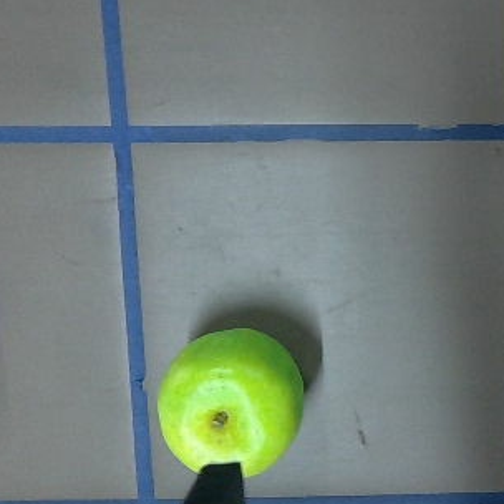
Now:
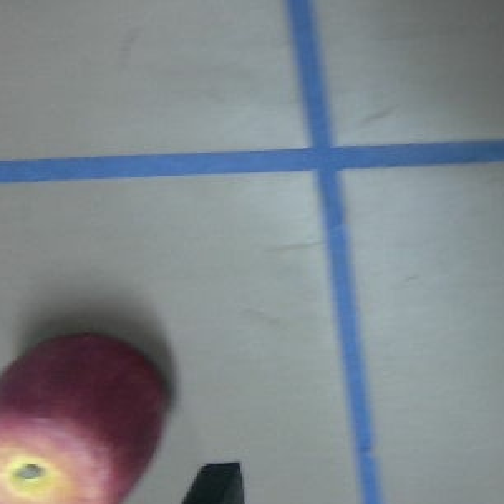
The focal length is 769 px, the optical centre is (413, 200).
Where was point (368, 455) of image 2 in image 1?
[142, 388]
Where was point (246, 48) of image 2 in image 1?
[72, 53]
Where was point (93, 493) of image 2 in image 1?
out of view
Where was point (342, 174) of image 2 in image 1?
[133, 147]
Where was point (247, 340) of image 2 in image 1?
[53, 279]
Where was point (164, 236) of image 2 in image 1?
out of view
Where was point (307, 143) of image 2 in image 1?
[110, 122]
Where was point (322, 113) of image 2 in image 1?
[120, 101]
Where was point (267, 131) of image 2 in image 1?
[81, 112]
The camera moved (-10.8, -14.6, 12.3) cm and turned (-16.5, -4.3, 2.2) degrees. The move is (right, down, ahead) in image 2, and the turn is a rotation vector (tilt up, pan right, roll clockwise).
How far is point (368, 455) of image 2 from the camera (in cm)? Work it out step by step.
Match in image 1: (142, 388)
Lens distortion: small
With the camera's turn undone = (142, 388) rotated by (16.5, 4.3, -2.2) degrees = (215, 170)
Shift in y = 170 − 455 = -285 px
Pixels from centre = 170 − 200 = -30 px
Depth = (focal length × move down − pixels from centre × move ahead) / shift = (769 × (-14.6) − (-30) × 12.3) / (-285) = (-11227.4 − (-369)) / (-285) = -10858.4 / (-285) = 38.1 cm
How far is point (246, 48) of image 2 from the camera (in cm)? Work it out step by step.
Match in image 1: (72, 53)
Lens distortion: small
With the camera's turn undone = (72, 53) rotated by (16.5, 4.3, -2.2) degrees = (99, -174)
Shift in y = -174 − 48 = -222 px
Pixels from centre = -174 − 200 = -374 px
Depth = (focal length × move down − pixels from centre × move ahead) / shift = (769 × (-14.6) − (-374) × 12.3) / (-222) = (-11227.4 − (-4600.2)) / (-222) = -6627.2 / (-222) = 29.9 cm
